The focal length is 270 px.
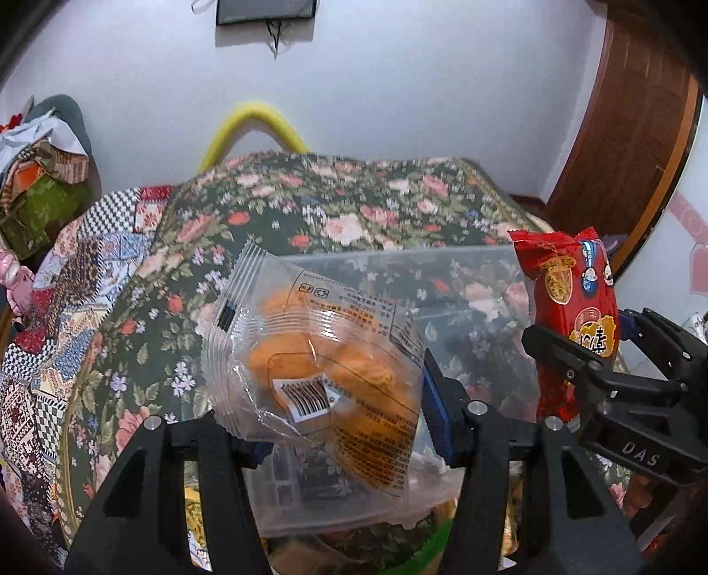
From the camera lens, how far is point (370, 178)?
53.0cm

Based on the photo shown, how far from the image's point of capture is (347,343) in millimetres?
81

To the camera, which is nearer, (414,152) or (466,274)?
(466,274)

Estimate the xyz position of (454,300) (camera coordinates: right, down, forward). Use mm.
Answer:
(98, 15, 256)

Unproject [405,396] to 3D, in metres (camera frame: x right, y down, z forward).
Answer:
(0.016, 0.035, 0.080)

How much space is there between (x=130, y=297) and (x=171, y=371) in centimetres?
13.5

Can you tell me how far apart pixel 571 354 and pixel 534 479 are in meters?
0.072

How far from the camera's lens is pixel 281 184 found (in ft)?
1.223

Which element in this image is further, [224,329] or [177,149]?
[177,149]

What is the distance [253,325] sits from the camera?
0.080 meters

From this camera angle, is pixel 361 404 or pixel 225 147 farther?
pixel 225 147

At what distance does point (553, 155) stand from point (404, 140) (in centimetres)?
130.5

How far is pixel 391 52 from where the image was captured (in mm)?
885

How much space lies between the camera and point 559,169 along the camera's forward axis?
59.68 inches

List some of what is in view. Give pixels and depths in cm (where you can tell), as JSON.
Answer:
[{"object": "clear plastic bin", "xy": [465, 283]}, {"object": "wooden door", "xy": [629, 124]}, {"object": "red packet", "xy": [571, 310], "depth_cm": 10.9}, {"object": "floral cover", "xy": [354, 208], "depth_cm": 35.6}, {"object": "patchwork quilt", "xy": [67, 283]}]

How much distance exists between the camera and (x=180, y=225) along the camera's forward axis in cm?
33.4

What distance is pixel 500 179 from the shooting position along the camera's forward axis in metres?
1.611

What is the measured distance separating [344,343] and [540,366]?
112mm
